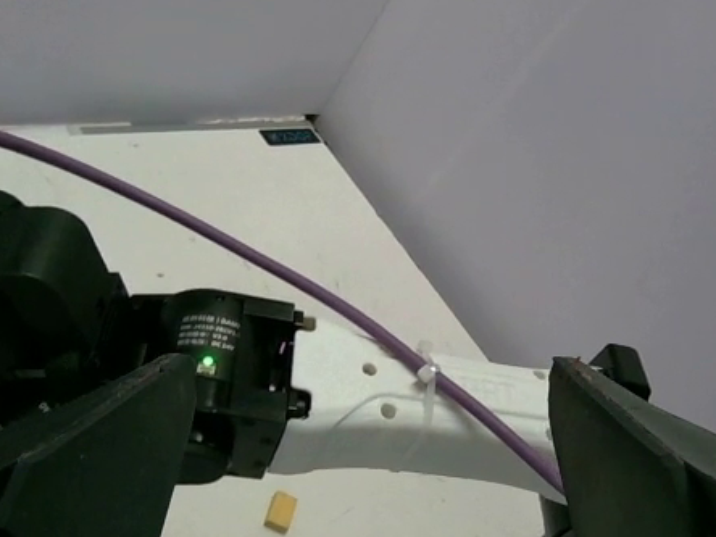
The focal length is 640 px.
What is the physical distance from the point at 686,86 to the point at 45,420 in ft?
2.550

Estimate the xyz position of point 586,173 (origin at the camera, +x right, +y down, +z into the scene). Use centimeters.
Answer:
(29.5, -12.3, 80.8)

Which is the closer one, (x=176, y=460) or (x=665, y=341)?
(x=176, y=460)

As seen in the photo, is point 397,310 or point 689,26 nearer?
point 689,26

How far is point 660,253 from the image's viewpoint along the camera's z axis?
760 millimetres

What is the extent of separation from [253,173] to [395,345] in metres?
0.641

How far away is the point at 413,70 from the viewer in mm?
963

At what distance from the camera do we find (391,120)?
1.009 metres

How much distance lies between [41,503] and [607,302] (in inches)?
32.28

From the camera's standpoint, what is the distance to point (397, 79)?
985mm

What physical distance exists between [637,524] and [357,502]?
0.601m

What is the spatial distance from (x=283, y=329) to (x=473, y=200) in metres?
0.676

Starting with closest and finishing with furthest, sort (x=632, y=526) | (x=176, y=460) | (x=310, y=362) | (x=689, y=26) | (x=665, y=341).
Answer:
(x=632, y=526) < (x=176, y=460) < (x=310, y=362) < (x=689, y=26) < (x=665, y=341)

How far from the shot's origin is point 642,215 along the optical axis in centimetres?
76.7

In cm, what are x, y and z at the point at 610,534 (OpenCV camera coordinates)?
(4.2, 4.5, 10.2)

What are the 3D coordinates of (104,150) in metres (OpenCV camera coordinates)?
(-0.307, -0.142, 0.789)

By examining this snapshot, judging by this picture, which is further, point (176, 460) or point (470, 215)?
point (470, 215)

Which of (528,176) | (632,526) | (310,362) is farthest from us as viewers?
(528,176)

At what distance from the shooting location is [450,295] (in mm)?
983

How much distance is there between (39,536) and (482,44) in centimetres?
88.8

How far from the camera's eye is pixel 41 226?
234 mm

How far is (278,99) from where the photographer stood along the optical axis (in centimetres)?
100.6

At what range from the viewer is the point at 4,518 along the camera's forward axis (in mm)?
79
